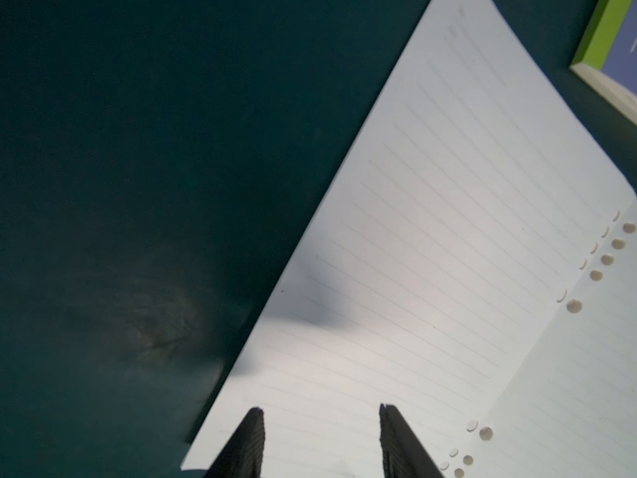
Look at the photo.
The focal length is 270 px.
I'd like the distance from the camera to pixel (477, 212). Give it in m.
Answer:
approximately 0.125 m
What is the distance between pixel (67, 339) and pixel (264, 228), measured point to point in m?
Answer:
approximately 0.079 m
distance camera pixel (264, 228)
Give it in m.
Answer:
approximately 0.104 m
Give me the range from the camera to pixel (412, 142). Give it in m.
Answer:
approximately 0.110 m
